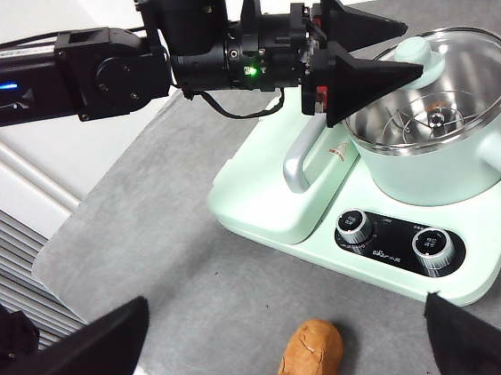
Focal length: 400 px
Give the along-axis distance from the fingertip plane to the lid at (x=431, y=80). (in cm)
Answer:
25.9
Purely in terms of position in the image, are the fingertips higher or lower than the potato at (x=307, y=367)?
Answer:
higher
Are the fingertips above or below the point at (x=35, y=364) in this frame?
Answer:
above
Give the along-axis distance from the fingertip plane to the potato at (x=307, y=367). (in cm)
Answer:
19.1
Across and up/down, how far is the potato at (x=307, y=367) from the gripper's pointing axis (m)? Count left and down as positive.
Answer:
-0.019, 0.198
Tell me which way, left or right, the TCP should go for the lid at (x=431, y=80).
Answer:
right
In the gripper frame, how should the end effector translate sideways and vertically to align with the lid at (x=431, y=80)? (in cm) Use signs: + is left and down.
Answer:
-12.3, -5.2
